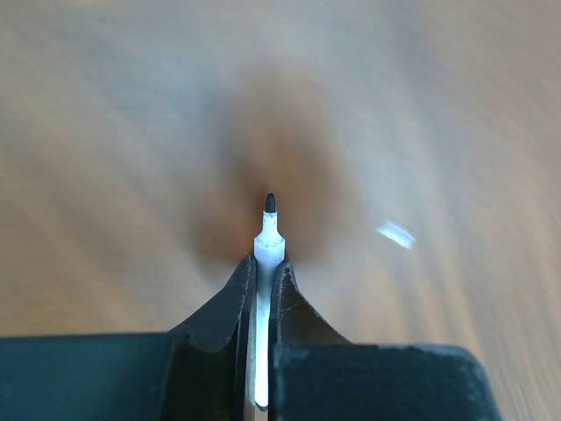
Query: Estimate the distance between the camera and the white pen at (x=268, y=235). Give it in inches.
Result: 5.5 inches.
Query: Estimate the distance between the camera and point (x=362, y=253). Give it in inches.
Result: 6.0 inches.
Query: Estimate the distance between the camera and point (x=332, y=303). Give it in inches.
Result: 6.3 inches.
Query: Estimate the distance between the camera and point (x=173, y=284). Give it in inches.
Result: 6.1 inches.
Query: Estimate the distance between the camera and point (x=234, y=191). Give it in inches.
Result: 5.6 inches.
Query: Estimate the distance between the camera and point (x=167, y=208). Give it in inches.
Result: 5.7 inches.
Query: Is point (x=506, y=256) less than 9 inches away from where the picture was taken?
Result: Yes.
